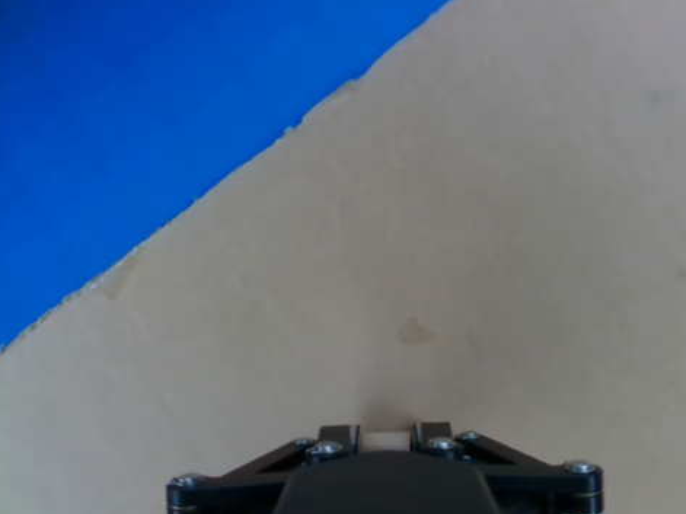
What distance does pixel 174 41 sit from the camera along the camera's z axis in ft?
0.99

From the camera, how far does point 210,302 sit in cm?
29.6

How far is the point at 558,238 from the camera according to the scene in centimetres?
26.3

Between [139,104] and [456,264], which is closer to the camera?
[456,264]

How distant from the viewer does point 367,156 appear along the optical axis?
281 millimetres

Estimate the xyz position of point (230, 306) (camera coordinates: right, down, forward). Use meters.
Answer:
(-0.049, 0.022, 0.294)

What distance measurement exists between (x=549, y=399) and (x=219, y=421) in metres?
0.14

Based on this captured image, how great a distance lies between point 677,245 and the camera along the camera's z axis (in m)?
0.25

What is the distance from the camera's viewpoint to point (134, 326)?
0.30 m

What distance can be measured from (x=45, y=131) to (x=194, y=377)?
0.13 metres

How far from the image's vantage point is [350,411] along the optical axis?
11.14 inches

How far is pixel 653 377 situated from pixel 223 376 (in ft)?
0.59

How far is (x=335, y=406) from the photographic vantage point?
0.28 meters

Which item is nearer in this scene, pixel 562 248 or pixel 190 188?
pixel 562 248

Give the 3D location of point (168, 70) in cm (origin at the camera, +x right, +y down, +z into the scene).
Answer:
(-7.8, -8.3, 30.4)

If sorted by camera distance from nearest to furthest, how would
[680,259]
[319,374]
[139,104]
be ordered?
[680,259] < [319,374] < [139,104]

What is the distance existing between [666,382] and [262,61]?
0.709 ft

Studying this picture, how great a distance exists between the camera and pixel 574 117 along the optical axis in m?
0.26

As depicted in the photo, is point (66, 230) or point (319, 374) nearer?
point (319, 374)

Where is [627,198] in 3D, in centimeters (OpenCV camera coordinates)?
(11.4, -2.3, 25.7)

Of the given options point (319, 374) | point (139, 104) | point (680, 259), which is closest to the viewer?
point (680, 259)

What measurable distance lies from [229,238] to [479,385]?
126mm

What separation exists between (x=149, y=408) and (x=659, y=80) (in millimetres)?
257
